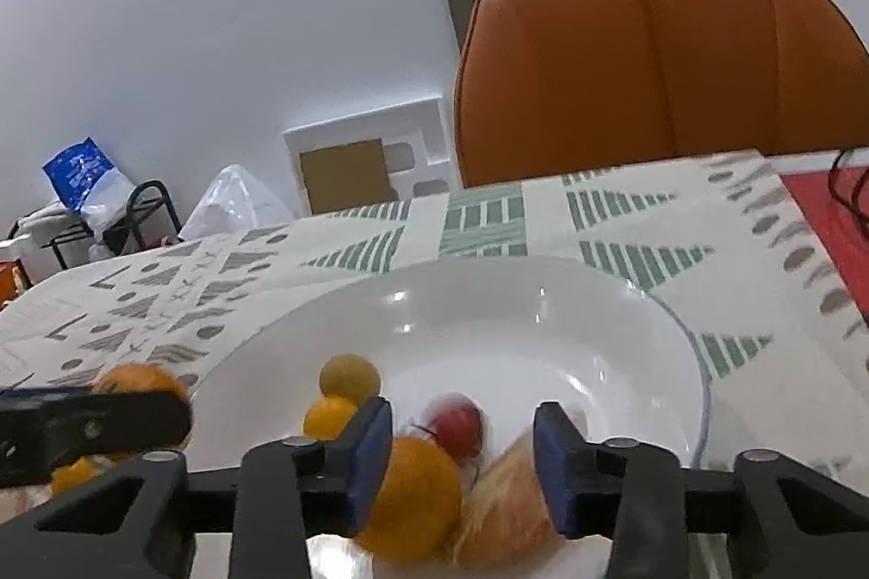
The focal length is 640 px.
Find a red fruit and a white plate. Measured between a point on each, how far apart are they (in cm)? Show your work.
Red fruit: at (452, 420), depth ≈ 23.5 cm
White plate: at (515, 334), depth ≈ 28.4 cm
Difference in the image plane ≈ 3.8 cm
Depth difference = 28.4 - 23.5 = 4.9 cm
Total distance = sqrt(difference in the image plane^2 + depth difference^2) = sqrt(3.8^2 + 4.9^2) = 6.2 cm
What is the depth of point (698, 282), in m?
0.312
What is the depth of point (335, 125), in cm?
170.9
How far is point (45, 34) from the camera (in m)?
1.689
